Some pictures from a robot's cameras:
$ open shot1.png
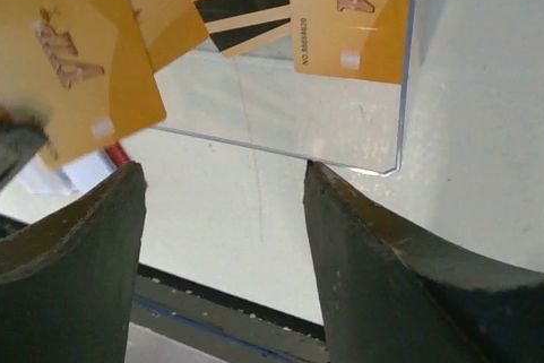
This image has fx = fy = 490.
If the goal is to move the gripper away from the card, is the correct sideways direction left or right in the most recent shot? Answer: right
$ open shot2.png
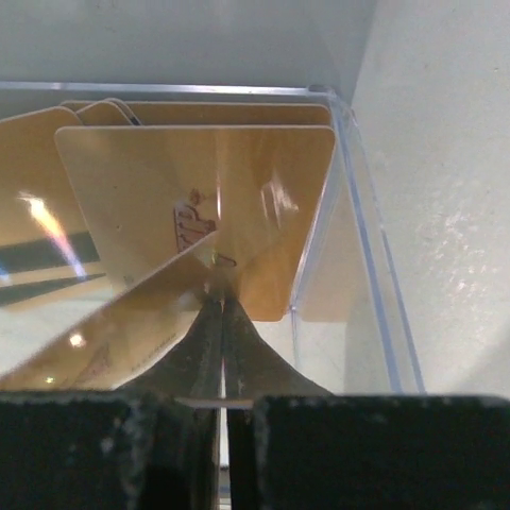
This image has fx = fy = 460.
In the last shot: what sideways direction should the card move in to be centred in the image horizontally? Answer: right
